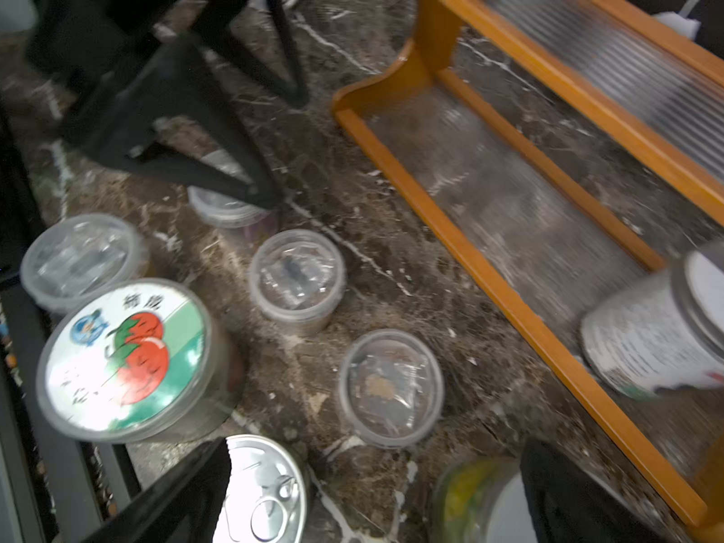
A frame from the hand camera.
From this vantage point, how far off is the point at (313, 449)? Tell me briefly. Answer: Somewhere near 22.9 cm.
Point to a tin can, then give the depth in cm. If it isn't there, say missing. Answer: (264, 489), 16.7 cm
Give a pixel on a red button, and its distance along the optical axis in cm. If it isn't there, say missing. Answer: missing
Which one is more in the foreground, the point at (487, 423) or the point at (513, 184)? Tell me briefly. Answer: Looks like the point at (487, 423).
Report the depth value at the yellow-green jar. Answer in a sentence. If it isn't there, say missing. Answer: Its depth is about 16.3 cm.
